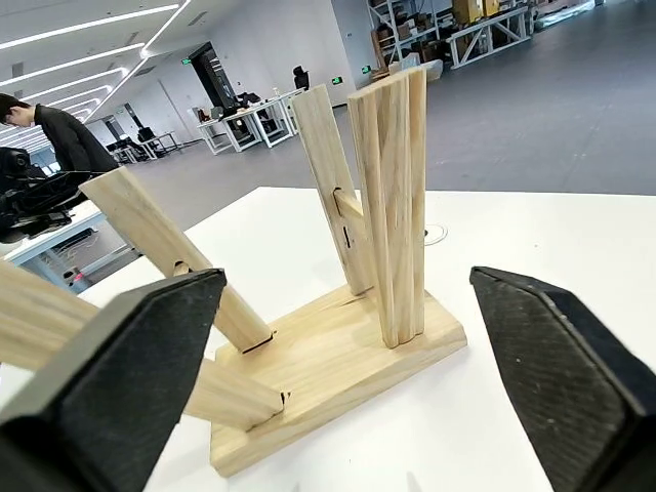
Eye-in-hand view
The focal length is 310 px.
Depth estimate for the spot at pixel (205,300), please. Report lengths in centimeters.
9.1cm
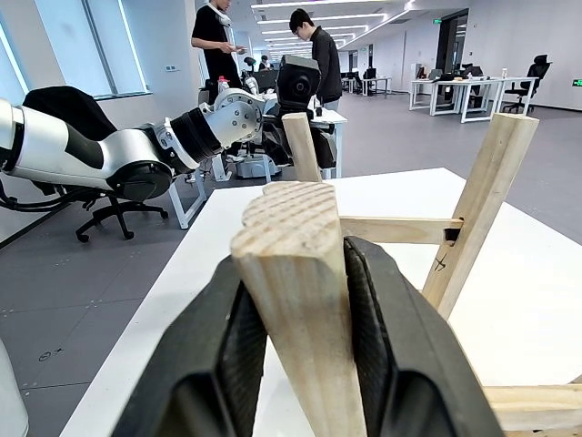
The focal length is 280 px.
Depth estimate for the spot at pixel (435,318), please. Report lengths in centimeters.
5.8cm
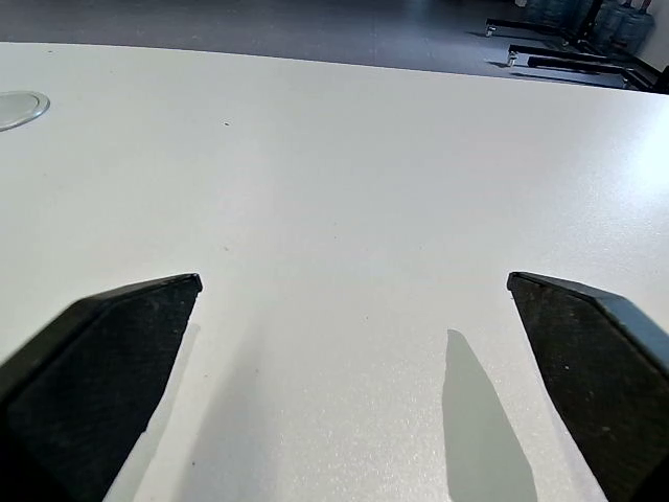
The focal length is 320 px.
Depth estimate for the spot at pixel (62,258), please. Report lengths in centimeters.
13.1cm
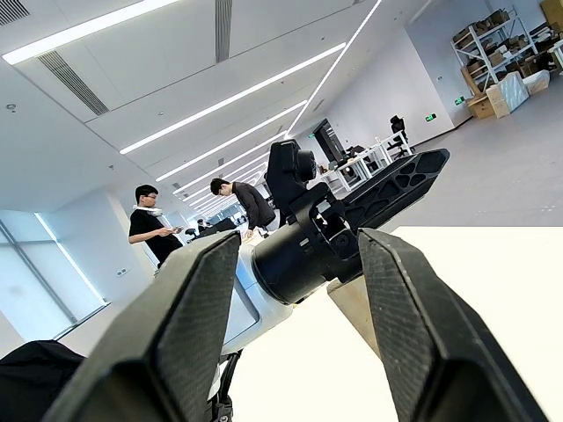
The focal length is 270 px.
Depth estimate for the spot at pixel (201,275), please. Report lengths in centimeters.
6.7cm
